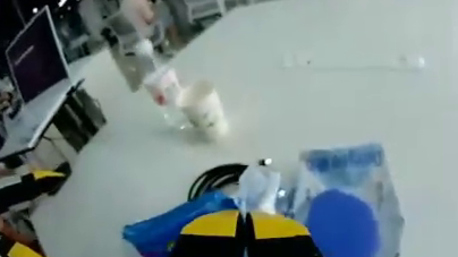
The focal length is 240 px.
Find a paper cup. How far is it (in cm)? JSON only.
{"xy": [210, 122], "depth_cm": 36.4}
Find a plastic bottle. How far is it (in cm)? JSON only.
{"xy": [160, 79], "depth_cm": 38.4}
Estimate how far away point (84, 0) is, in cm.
376.6
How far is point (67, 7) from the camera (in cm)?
362.9
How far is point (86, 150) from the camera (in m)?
0.522
